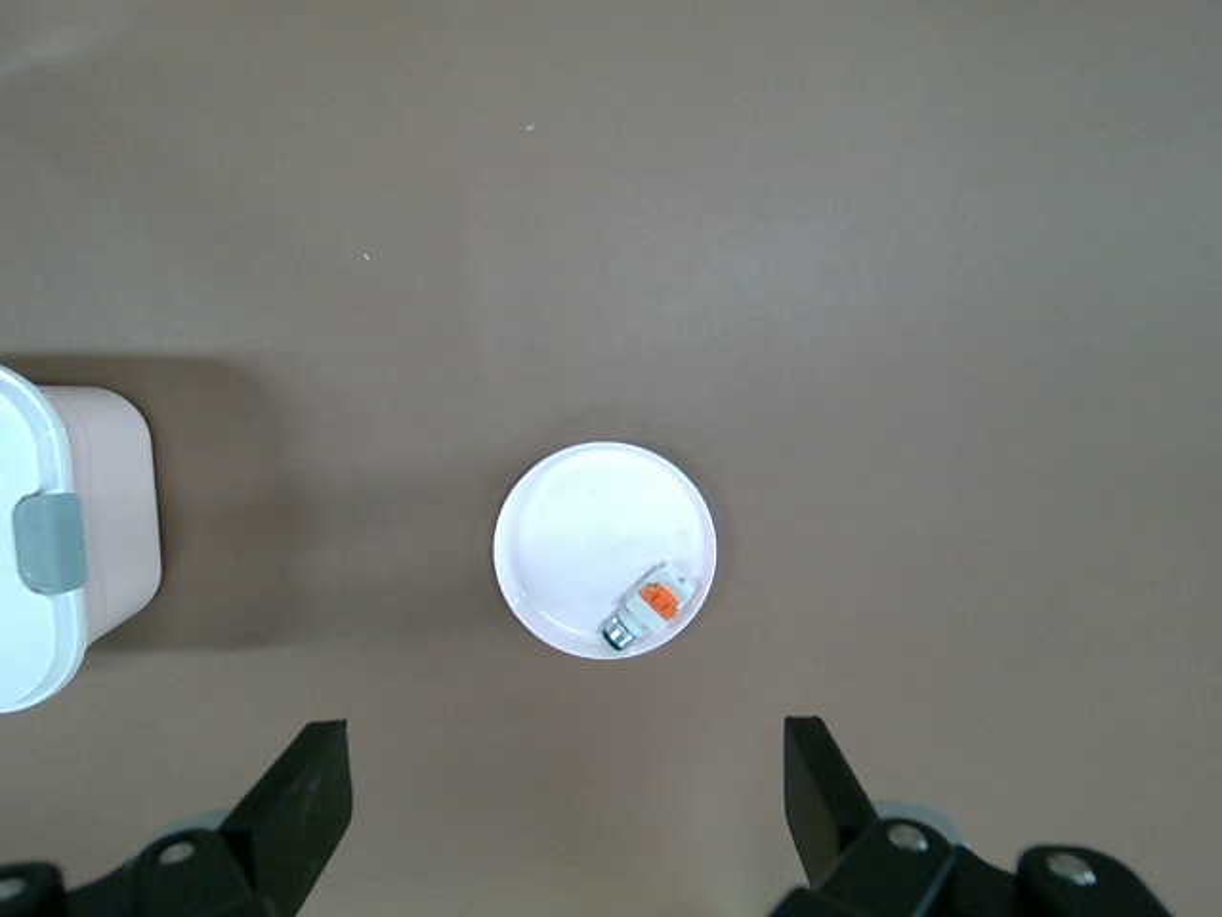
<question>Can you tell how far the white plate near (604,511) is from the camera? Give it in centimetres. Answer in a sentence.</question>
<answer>The distance from the camera to the white plate near (604,511) is 62.1 centimetres.</answer>
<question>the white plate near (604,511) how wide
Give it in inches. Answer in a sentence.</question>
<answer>The span of the white plate near (604,511) from edge to edge is 7.2 inches.</answer>
